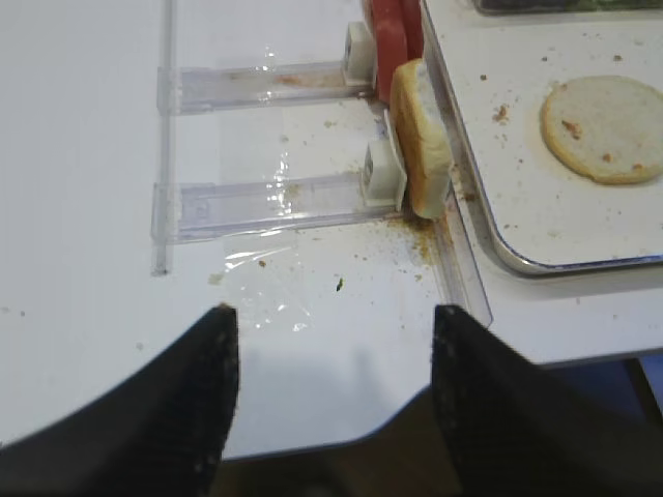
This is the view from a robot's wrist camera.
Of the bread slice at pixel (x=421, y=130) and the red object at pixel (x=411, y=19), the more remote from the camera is the red object.
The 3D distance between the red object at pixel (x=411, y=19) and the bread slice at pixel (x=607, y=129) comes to 16 cm.
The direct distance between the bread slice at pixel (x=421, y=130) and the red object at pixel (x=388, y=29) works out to 9 cm.
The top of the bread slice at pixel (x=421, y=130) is 9 cm above the table.
